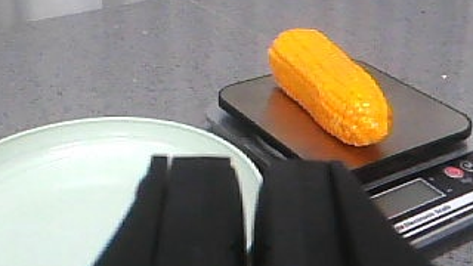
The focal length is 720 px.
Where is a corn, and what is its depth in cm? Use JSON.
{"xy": [315, 71], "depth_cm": 48.3}
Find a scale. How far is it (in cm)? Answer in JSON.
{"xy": [436, 178], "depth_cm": 45.1}
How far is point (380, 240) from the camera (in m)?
0.088
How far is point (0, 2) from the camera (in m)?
0.780
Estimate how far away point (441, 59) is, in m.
0.687
